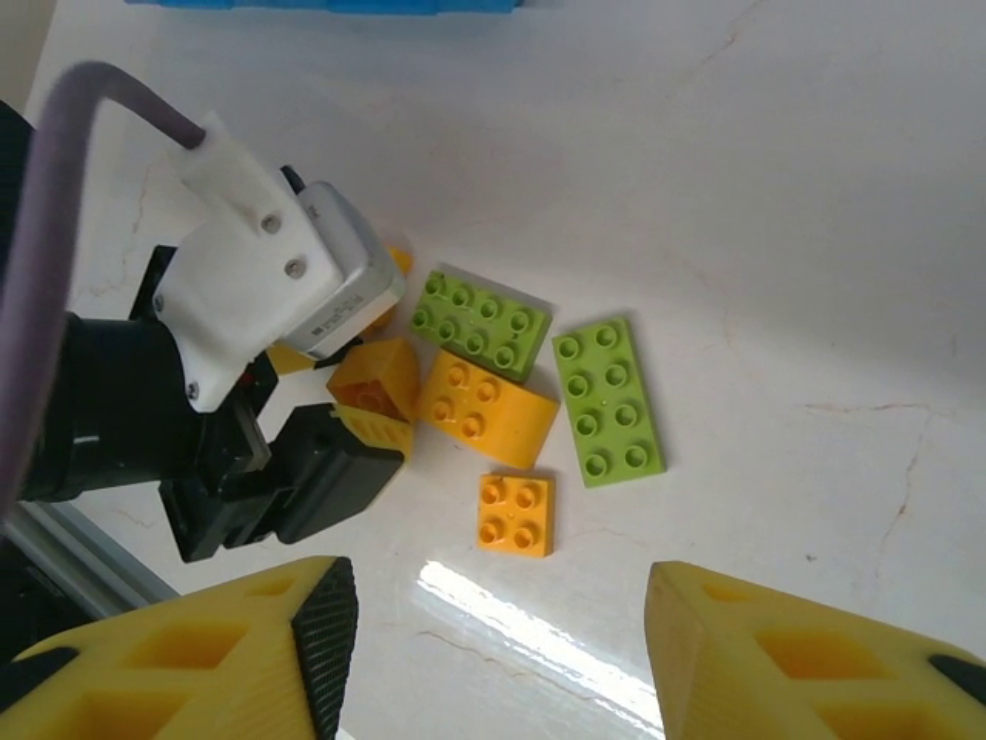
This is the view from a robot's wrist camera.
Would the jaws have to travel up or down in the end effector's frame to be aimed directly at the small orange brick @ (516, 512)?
You'd move down.
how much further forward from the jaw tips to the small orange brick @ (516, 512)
Still 5 in.
